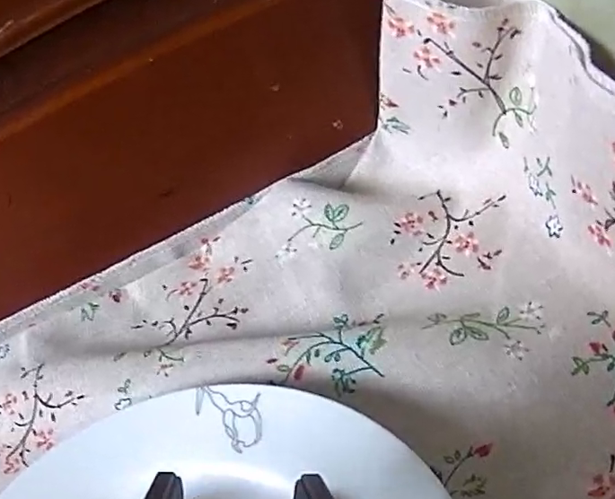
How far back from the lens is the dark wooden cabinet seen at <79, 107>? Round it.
Around 11 inches

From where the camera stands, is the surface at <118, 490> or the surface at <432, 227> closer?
The surface at <118, 490>

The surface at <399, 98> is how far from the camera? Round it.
Around 11 inches

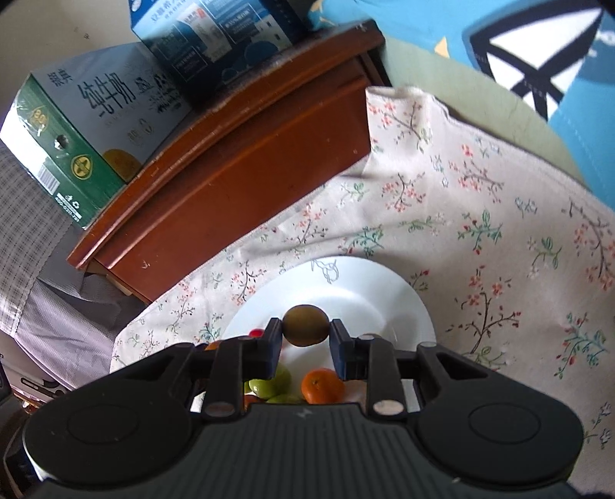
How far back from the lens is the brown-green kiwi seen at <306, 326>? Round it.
Around 5 inches

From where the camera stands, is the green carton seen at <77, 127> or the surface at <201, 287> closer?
The green carton seen at <77, 127>

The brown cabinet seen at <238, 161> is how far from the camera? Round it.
Around 12 inches

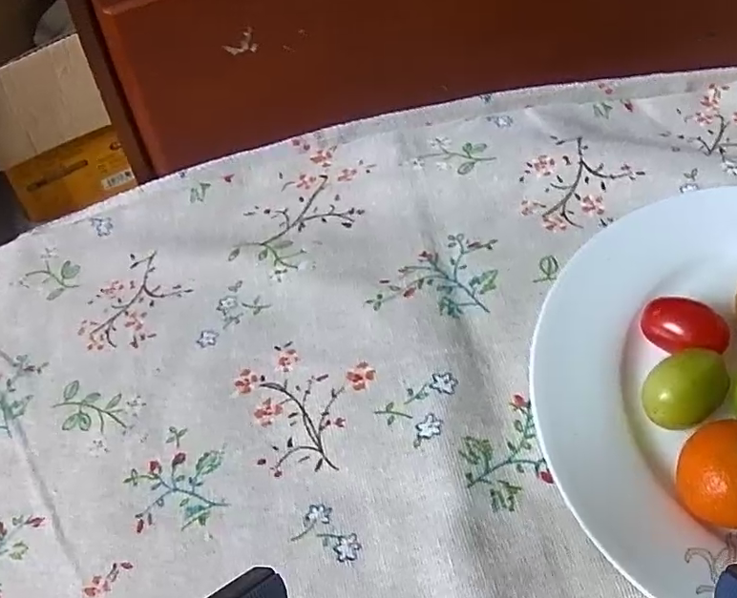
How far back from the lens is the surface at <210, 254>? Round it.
Around 12 inches

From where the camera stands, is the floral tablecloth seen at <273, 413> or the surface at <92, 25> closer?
The floral tablecloth seen at <273, 413>

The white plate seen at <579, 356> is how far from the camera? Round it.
Around 9 inches

